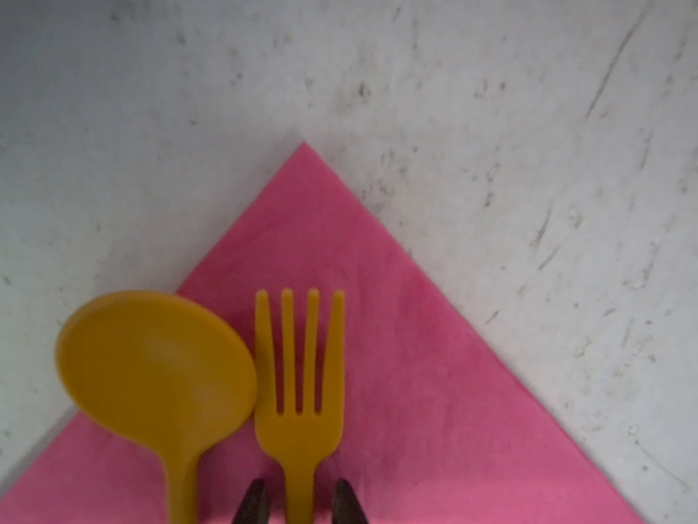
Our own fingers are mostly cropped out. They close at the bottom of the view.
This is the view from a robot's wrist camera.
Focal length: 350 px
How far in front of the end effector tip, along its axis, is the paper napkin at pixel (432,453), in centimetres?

0.5 cm

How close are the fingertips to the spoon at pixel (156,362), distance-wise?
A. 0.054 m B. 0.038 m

A

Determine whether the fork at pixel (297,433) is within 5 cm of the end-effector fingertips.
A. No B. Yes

B

